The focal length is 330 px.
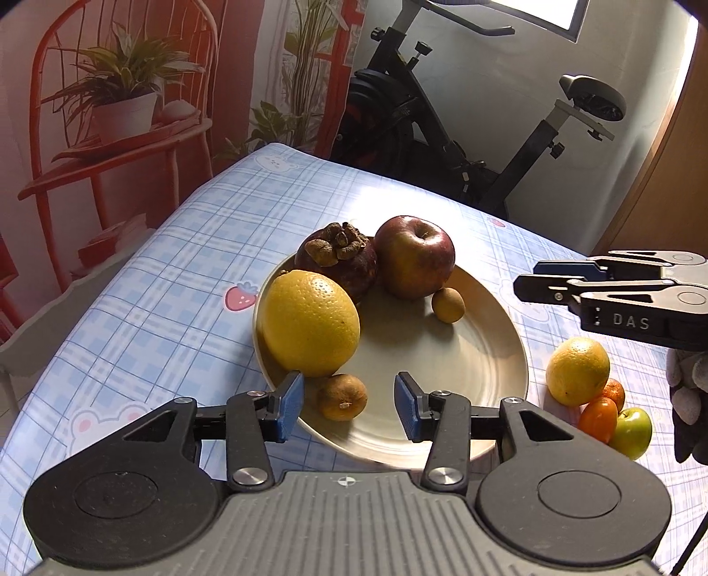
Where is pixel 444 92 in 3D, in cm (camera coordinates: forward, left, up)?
(99.6, -34.7, 75.8)

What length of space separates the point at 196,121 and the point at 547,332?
2.373ft

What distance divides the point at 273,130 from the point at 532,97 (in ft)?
2.862

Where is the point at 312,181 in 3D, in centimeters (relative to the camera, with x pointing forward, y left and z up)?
(37.8, 4.3, 14.3)

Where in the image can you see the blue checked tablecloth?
(155, 310)

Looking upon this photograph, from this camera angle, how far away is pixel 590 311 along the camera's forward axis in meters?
0.121

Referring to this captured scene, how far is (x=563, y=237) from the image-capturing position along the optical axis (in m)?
0.978

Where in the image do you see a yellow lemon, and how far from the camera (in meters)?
[310, 324], 0.162 meters

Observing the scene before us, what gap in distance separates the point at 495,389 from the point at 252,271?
201mm

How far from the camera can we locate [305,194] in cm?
35.5

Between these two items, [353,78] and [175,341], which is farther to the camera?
[353,78]

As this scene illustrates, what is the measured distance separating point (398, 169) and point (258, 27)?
0.683m

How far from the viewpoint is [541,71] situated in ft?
2.572

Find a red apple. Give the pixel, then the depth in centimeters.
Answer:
[416,257], 22.1 centimeters

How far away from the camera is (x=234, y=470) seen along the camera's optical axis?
0.062 meters

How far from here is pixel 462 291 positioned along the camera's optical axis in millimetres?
261

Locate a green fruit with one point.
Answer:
[632,432]

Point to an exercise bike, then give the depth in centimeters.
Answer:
(431, 127), 90.8 centimeters

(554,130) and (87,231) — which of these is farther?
(554,130)

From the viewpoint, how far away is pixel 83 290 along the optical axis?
0.556 m

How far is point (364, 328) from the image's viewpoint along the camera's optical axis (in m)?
0.229

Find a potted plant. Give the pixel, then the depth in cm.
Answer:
(120, 111), 41.8 cm
